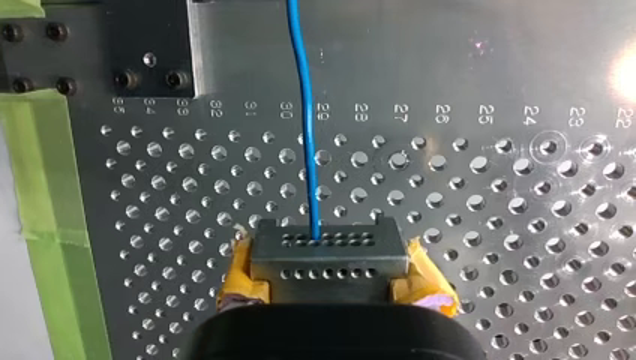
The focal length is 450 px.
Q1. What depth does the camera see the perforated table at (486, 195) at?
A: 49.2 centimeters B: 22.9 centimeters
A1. B

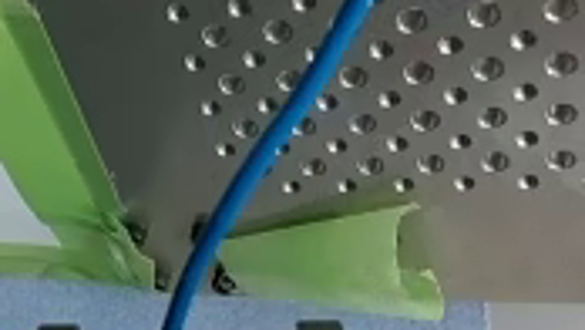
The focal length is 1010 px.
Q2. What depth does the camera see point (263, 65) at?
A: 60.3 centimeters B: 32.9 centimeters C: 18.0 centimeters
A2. B

